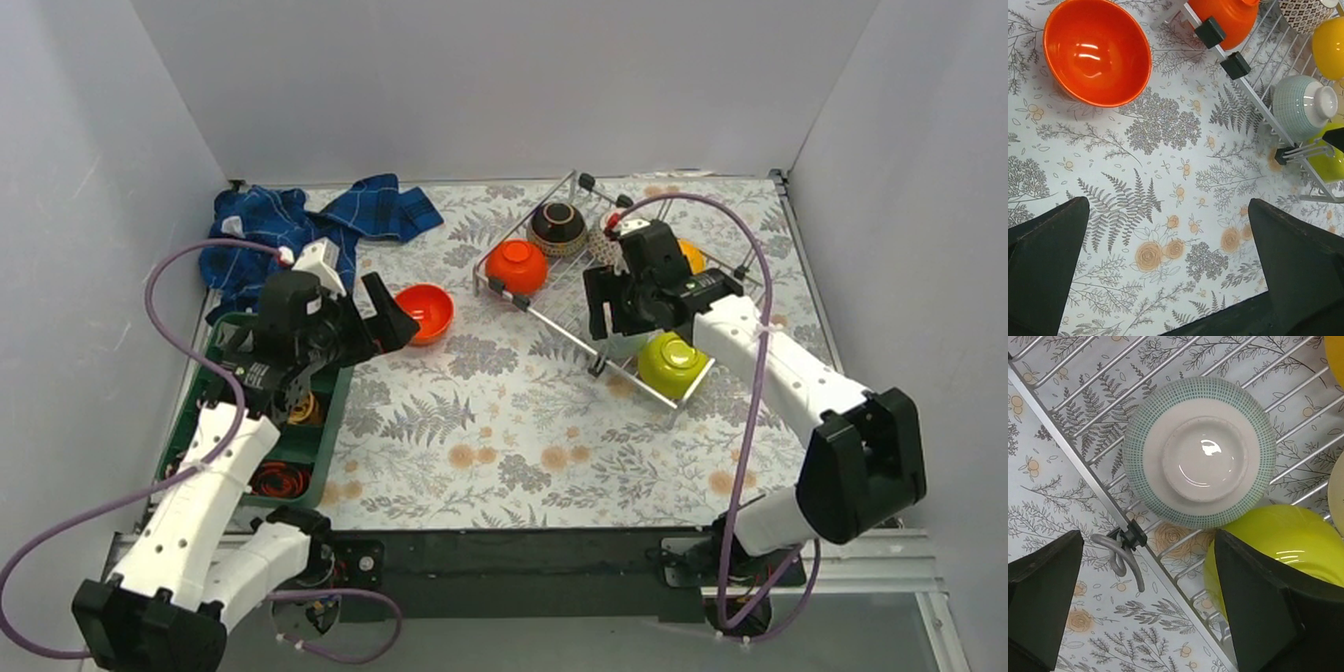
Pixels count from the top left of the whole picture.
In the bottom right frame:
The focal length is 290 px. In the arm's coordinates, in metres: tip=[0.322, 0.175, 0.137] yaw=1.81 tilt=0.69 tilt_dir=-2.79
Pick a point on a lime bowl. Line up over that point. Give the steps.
Lime bowl: pixel (1281, 548)
Spot straight below the gripper: (1155, 515)
Gap right in the picture ~ 0.080 m
Gap up in the picture ~ -0.017 m
Picture right, in the arm's axes = (cos(yaw), sin(yaw)) = (cos(1.81), sin(1.81)) = (-0.237, 0.972)
Picture up, in the arm's axes = (-sin(yaw), cos(yaw)) = (-0.972, -0.237)
Move = gap right * picture right + gap up * picture up = 0.080 * (-0.237, 0.972) + (-0.017) * (-0.972, -0.237) = (-0.002, 0.082) m
Target = tip + move = (0.322, 0.175) + (-0.002, 0.082) = (0.320, 0.257) m
Distance to move = sqrt((-0.002)**2 + 0.082**2) = 0.082 m
Lined up before the move (within 0.02 m)? 0.082 >= 0.02, so no
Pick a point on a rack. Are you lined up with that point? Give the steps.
Rack: pixel (1055, 437)
Spot straight below the gripper: (1155, 515)
Gap right in the picture ~ -0.070 m
Gap up in the picture ~ 0.053 m
Picture right, in the arm's axes = (cos(yaw), sin(yaw)) = (cos(1.81), sin(1.81)) = (-0.237, 0.972)
Picture up, in the arm's axes = (-sin(yaw), cos(yaw)) = (-0.972, -0.237)
Move = gap right * picture right + gap up * picture up = -0.070 * (-0.237, 0.972) + 0.053 * (-0.972, -0.237) = (-0.035, -0.081) m
Target = tip + move = (0.322, 0.175) + (-0.035, -0.081) = (0.287, 0.094) m
Distance to move = sqrt((-0.035)**2 + (-0.081)**2) = 0.088 m
Lined up (within 0.02 m)? 0.088 >= 0.02, so no
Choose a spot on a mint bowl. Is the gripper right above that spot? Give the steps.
Mint bowl: pixel (1200, 452)
Spot straight below the gripper: (1155, 515)
Gap right in the picture ~ 0.027 m
Gap up in the picture ~ 0.043 m
Picture right, in the arm's axes = (cos(yaw), sin(yaw)) = (cos(1.81), sin(1.81)) = (-0.237, 0.972)
Picture up, in the arm's axes = (-sin(yaw), cos(yaw)) = (-0.972, -0.237)
Move = gap right * picture right + gap up * picture up = 0.027 * (-0.237, 0.972) + 0.043 * (-0.972, -0.237) = (-0.048, 0.016) m
Target = tip + move = (0.322, 0.175) + (-0.048, 0.016) = (0.274, 0.191) m
Distance to move = sqrt((-0.048)**2 + 0.016**2) = 0.051 m
Lined up (within 0.02 m)? 0.051 >= 0.02, so no
